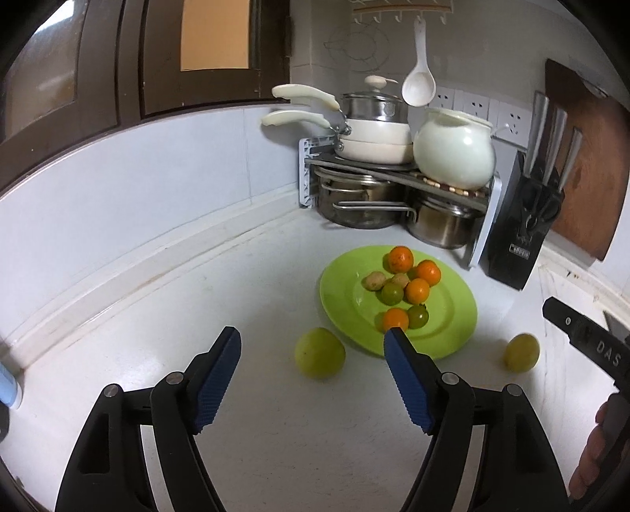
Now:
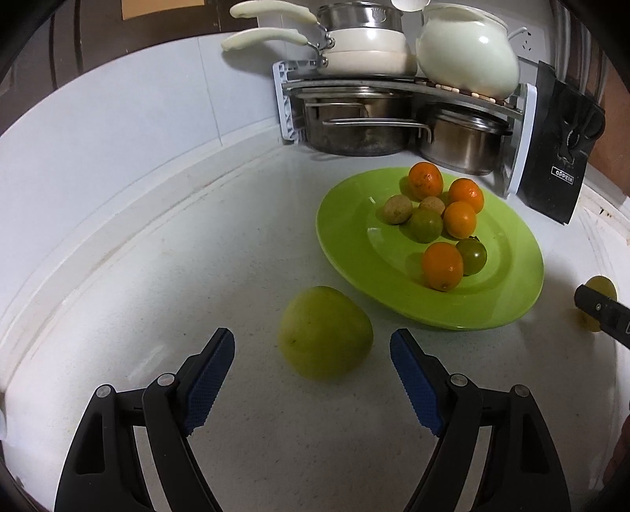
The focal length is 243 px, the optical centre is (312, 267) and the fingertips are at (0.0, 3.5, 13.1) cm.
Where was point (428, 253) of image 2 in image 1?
[387, 313]
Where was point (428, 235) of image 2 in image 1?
[392, 301]
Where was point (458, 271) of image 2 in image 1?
[404, 326]
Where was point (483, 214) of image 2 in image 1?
[439, 285]
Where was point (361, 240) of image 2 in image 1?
[348, 299]
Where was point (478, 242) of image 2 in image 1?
[424, 308]
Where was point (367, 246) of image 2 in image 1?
[351, 304]
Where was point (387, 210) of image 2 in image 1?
[367, 281]
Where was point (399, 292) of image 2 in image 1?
[367, 336]
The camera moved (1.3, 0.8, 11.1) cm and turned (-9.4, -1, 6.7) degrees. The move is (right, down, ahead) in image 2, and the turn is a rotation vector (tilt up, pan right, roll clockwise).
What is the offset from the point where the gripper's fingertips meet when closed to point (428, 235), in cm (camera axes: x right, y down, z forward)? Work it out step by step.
Match in image 1: (392, 301)
Lens distortion: too large to triangulate
Depth ~ 18.3 cm
Right of the camera ~ 9.6 cm
Down from the camera ~ -2.6 cm
From the fingertips = (right, down, depth) - fingertips = (9.6, -2.6, 18.3) - (0.0, 3.5, 13.1) = (9.6, -6.1, 5.2) cm
Would closing now pinch that exact spot? no
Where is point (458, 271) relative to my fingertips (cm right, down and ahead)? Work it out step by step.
Match in image 1: (404, 326)
Lens distortion: too large to triangulate
Depth ~ 13.9 cm
Right of the camera ~ 9.7 cm
Down from the camera ~ 0.3 cm
From the fingertips = (right, down, depth) - fingertips = (9.7, 0.3, 13.9) - (0.0, 3.5, 13.1) = (9.7, -3.2, 0.8) cm
Would closing now pinch that exact spot? no
